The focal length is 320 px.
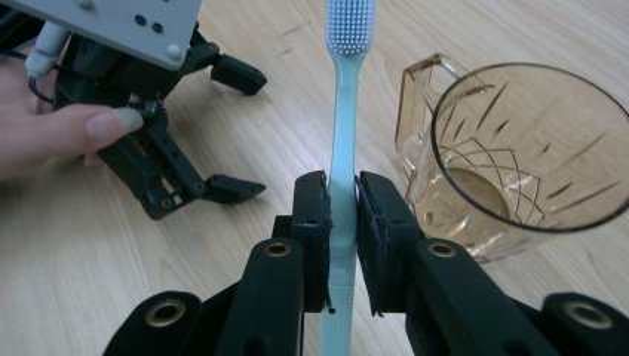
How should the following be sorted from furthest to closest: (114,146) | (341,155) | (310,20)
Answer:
(310,20) > (114,146) > (341,155)

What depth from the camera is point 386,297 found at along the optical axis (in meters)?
0.08

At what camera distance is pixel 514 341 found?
47mm

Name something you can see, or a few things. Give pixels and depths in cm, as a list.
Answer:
- pale blue plastic toothbrush (343, 149): 10.6 cm
- handle (405, 110): 19.6 cm

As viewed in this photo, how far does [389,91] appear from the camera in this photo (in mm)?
259

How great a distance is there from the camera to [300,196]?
0.297 feet

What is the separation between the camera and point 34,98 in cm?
17.7

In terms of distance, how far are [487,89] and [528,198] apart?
84 millimetres

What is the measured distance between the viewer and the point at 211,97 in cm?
28.1

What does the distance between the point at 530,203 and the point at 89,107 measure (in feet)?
0.83

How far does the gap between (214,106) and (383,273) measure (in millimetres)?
240

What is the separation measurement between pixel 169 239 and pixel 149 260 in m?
0.02

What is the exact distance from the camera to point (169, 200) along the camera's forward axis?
0.19 metres

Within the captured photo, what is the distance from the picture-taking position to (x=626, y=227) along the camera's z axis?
202 mm

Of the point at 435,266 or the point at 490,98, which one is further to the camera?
the point at 490,98

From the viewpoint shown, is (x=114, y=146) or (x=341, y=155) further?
(x=114, y=146)

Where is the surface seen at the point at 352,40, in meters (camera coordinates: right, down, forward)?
(0.013, -0.047, 0.111)

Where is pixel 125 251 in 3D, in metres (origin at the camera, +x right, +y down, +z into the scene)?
(-0.134, 0.053, 0.229)
